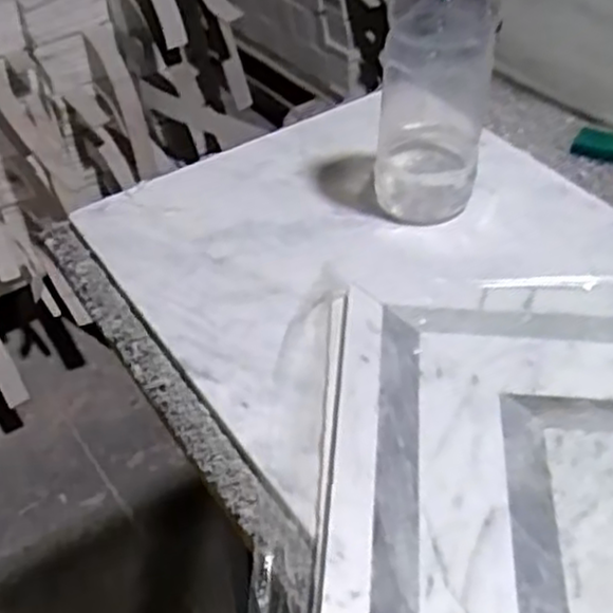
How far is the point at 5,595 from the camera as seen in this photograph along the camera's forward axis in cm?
119.1

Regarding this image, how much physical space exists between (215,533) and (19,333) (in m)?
0.64

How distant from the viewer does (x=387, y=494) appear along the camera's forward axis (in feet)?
1.25

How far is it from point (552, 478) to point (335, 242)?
0.705 ft

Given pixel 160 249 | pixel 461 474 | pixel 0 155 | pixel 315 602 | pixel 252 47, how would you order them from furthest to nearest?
pixel 252 47, pixel 0 155, pixel 160 249, pixel 461 474, pixel 315 602

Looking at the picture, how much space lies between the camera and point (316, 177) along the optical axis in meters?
0.59

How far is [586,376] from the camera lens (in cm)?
43.9

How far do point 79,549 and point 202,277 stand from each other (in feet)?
2.93

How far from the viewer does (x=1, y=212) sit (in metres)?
1.46

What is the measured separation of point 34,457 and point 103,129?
61.9 cm

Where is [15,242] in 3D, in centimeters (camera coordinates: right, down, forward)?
(-54.3, -12.0, 146.2)

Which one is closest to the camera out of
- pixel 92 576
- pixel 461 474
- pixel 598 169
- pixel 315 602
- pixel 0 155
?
pixel 315 602

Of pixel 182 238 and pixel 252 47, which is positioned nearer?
pixel 182 238

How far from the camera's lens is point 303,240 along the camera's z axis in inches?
21.12

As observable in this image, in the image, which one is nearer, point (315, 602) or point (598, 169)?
point (315, 602)

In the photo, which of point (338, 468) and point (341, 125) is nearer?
point (338, 468)

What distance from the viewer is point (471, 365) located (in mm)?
441

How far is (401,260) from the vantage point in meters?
0.52

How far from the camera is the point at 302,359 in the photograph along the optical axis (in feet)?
1.51

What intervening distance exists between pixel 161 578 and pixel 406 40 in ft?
3.18

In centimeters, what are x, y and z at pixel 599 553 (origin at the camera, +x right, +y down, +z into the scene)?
(12.7, 10.8, 36.1)

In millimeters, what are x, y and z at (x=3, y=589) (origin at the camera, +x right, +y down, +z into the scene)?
(-472, 441, 1199)

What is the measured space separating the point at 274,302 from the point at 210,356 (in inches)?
2.23
